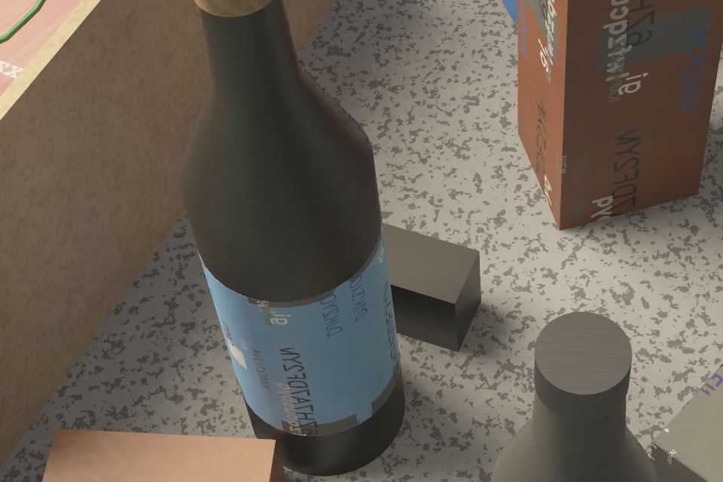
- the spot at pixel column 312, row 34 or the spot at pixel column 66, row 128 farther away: The spot at pixel column 312, row 34
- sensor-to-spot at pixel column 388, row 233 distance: 72 centimetres
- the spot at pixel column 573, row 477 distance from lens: 49 centimetres
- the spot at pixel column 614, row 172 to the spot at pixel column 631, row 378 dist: 10 centimetres
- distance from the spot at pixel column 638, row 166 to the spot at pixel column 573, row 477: 28 centimetres
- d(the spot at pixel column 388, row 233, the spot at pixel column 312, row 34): 19 centimetres
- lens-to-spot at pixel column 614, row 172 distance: 73 centimetres
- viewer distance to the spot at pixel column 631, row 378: 71 centimetres
